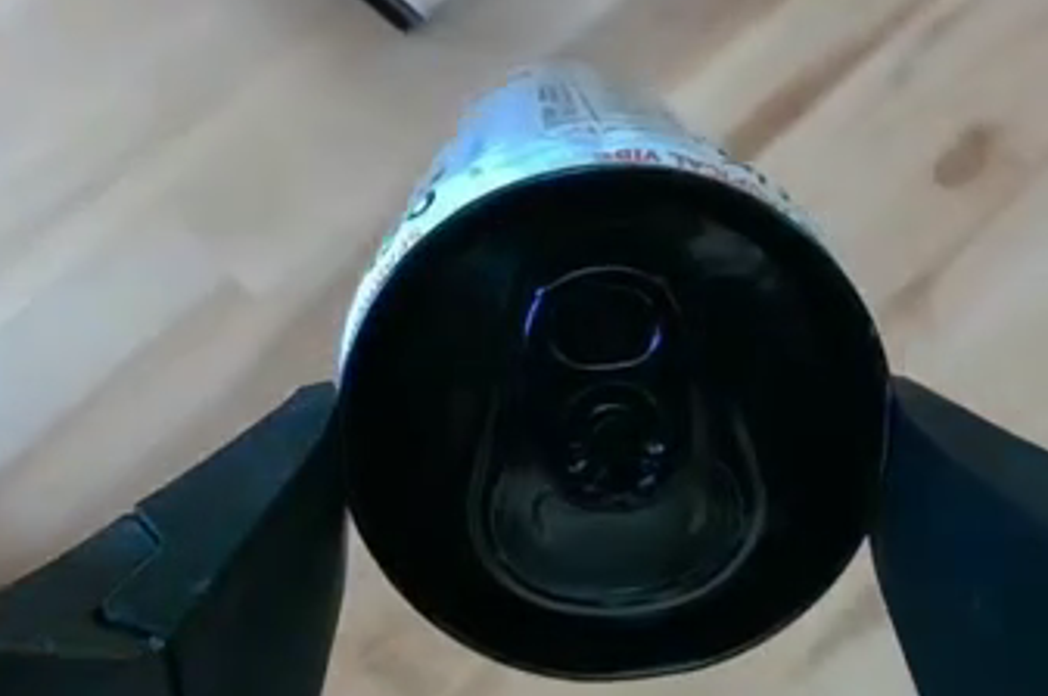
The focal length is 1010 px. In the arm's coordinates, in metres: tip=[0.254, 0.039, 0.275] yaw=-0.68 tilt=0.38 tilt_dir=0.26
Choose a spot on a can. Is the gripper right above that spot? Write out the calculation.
Can: at (614, 405)
Spot straight below the gripper: (606, 435)
Gap right in the picture ≈ -0.003 m
Gap up in the picture ≈ 0.005 m
Picture right, in the arm's axes = (cos(yaw), sin(yaw)) = (cos(-0.68), sin(-0.68)) = (0.778, -0.629)
Picture up, in the arm's axes = (-sin(yaw), cos(yaw)) = (0.629, 0.778)
Move = gap right · picture right + gap up · picture up = -0.003 · (0.778, -0.629) + 0.005 · (0.629, 0.778) = (0.001, 0.006) m
Target = tip + move = (0.254, 0.039) + (0.001, 0.006) = (0.255, 0.045) m
Length of the move = √(0.001² + 0.006²) = 0.006 m
Lined up (within 0.02 m)? 0.006 < 0.02, so yes
